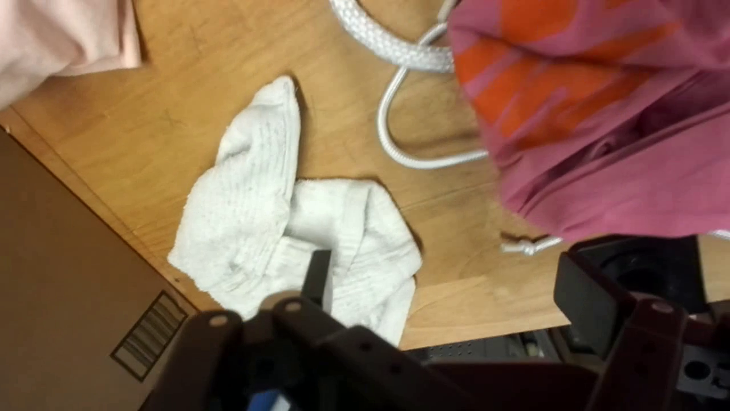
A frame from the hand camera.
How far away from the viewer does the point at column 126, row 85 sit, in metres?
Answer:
That's 0.298 metres.
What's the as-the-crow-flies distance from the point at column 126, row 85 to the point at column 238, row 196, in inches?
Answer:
approx 4.5 inches
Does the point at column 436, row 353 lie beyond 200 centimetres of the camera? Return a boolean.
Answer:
false
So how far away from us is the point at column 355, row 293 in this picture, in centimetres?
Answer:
Somewhere near 31.2 centimetres.
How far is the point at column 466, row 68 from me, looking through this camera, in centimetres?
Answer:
The point at column 466, row 68 sits about 21.6 centimetres away.
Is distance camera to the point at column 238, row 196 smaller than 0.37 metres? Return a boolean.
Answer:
true
